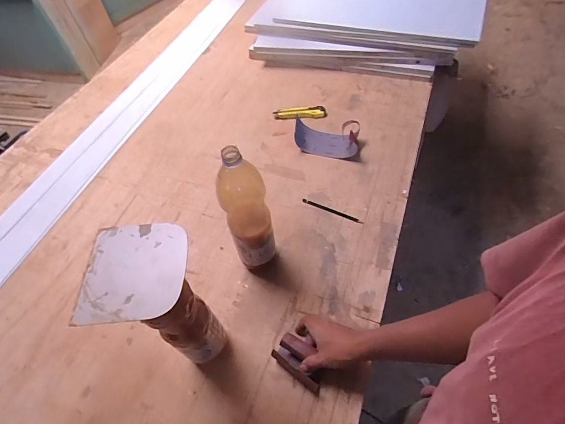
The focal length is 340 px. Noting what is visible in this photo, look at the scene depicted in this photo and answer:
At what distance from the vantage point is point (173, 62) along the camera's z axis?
1362 millimetres

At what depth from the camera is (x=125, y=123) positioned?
1.157 meters

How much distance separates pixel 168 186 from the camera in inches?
37.91

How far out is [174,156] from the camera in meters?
1.044

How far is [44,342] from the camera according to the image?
724mm

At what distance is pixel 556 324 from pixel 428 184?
181.6cm

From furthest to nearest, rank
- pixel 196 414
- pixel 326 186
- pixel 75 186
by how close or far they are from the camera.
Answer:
pixel 75 186
pixel 326 186
pixel 196 414

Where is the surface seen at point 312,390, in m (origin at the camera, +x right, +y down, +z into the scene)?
(0.055, 0.323, 0.620)

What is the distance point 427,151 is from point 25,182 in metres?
1.876

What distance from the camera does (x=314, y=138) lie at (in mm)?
1017

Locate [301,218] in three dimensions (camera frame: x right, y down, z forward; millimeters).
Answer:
(49, 17, 866)

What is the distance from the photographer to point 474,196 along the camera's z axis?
6.116 feet

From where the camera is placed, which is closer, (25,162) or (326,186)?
(326,186)

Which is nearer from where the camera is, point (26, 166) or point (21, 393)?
point (21, 393)

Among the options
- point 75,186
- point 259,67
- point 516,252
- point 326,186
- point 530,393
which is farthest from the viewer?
point 259,67

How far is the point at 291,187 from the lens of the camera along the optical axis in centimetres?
92.0

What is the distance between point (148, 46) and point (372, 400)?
68.24 inches

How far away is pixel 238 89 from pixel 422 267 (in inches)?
49.10

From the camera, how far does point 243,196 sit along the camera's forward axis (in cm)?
60.5

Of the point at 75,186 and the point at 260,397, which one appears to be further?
the point at 75,186

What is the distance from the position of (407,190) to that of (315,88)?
0.509 m

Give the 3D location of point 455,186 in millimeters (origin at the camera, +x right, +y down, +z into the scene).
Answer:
(967, -144, 1909)

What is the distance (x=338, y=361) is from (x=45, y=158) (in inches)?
41.54
